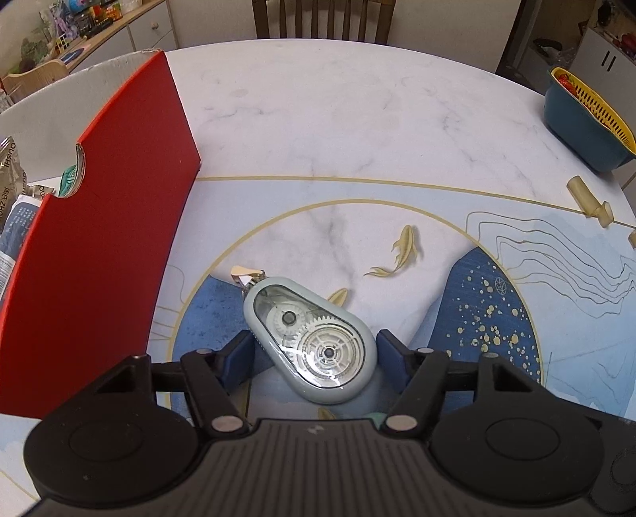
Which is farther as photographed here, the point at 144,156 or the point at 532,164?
the point at 532,164

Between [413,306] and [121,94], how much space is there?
0.686ft

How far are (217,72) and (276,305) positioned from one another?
12.63 inches

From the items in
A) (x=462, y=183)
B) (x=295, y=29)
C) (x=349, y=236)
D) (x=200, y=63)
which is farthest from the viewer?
(x=295, y=29)

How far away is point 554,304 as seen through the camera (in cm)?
17.8

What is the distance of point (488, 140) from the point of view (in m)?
0.259

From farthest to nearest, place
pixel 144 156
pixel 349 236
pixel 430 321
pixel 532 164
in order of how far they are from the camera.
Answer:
pixel 532 164
pixel 349 236
pixel 430 321
pixel 144 156

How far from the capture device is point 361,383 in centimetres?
13.9

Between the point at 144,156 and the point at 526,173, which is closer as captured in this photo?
the point at 144,156

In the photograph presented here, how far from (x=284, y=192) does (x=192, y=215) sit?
7.1cm

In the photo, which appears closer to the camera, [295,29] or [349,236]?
[349,236]

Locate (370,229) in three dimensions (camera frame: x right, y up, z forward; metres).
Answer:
(0.038, 0.025, 0.203)

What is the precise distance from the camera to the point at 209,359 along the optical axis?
108 mm

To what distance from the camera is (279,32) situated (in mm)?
775

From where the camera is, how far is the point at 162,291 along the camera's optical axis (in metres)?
0.179

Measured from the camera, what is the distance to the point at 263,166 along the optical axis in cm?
22.8

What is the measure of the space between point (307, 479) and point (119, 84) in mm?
244

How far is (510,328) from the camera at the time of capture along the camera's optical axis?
0.561 ft

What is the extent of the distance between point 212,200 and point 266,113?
114 mm

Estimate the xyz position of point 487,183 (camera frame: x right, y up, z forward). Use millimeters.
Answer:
(156, 74, 229)

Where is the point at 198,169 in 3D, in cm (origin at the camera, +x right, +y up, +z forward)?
(-9.6, 7.9, 22.5)

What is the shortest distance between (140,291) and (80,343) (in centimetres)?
5.9

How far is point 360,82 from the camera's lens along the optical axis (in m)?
0.293
